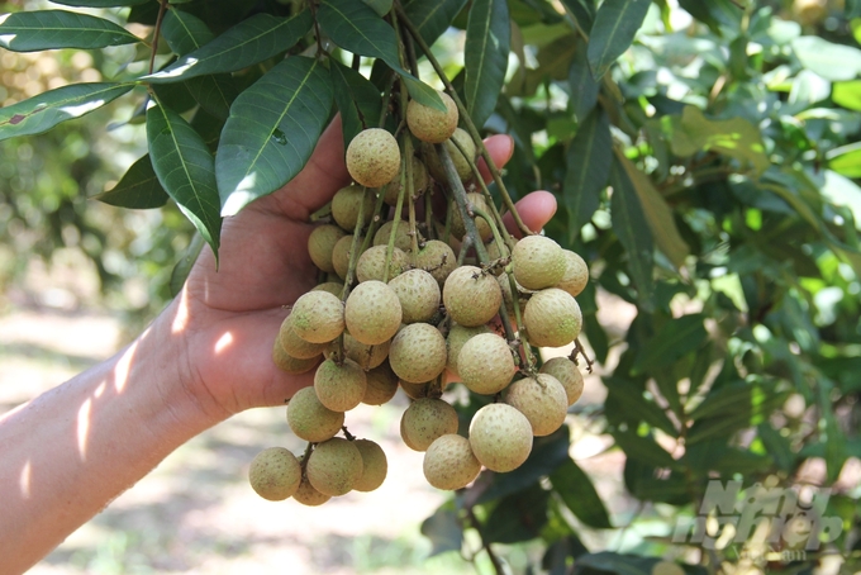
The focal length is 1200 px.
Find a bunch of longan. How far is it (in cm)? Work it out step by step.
Location: (424, 321)
Edge pixels: (375, 488), (451, 100)
Size in pixels = √((451 − 375)² + (488 − 100)²) = 395 px
True size ≈ 16.4 cm
Depth = focal length × true size ÷ size in pixels = 1200 × 16.4 ÷ 395 = 49.8 cm
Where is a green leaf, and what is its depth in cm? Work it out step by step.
Location: (238, 47)
Edge pixels: (146, 80), (313, 19)
Size in pixels = √((313 − 146)² + (80 − 19)²) = 178 px
True size ≈ 7.6 cm
Depth = focal length × true size ÷ size in pixels = 1200 × 7.6 ÷ 178 = 51.2 cm
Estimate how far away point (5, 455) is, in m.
0.650
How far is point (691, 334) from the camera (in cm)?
72.0
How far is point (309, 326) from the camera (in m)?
0.479
